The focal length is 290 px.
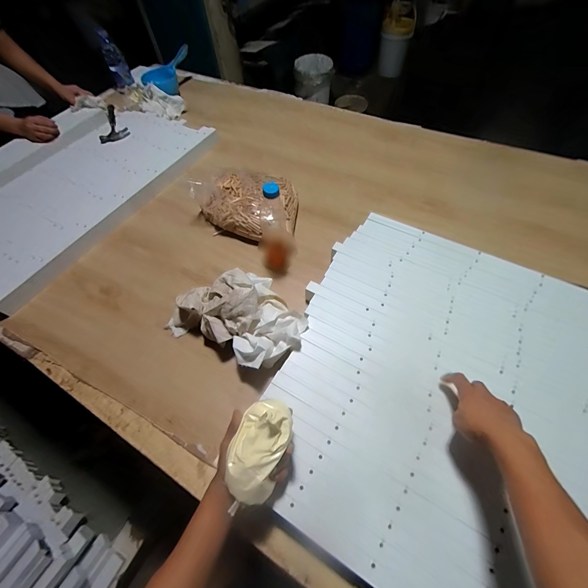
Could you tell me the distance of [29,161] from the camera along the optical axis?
91.4cm

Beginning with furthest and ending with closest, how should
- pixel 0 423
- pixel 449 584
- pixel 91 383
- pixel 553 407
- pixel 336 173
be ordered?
pixel 0 423, pixel 336 173, pixel 91 383, pixel 553 407, pixel 449 584

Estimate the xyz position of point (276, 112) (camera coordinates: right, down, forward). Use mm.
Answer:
(-66, -697, 1116)

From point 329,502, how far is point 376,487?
7.5cm

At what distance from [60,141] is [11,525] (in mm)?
1181

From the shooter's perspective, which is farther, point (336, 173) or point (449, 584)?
point (336, 173)

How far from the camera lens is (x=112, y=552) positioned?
946 millimetres

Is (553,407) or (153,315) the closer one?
(553,407)

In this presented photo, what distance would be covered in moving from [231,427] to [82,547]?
3.076 feet

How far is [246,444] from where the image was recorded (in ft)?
1.318

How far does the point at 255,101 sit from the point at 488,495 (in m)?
1.368

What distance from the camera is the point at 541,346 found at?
1.761 ft

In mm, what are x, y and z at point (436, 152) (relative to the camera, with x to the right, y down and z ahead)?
(456, -455, 931)

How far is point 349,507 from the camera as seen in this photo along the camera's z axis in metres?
0.430

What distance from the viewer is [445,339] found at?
0.551 metres

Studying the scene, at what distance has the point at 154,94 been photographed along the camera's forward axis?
1027 mm

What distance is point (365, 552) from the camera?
0.401 meters

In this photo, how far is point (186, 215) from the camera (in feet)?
2.652

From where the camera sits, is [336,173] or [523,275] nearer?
[523,275]

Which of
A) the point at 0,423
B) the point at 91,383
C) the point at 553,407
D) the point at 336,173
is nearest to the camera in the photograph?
the point at 553,407

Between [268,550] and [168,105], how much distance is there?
1322 mm

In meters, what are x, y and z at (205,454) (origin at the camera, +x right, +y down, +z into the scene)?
(-0.156, 0.284, 0.514)

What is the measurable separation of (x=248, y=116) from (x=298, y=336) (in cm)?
100.6
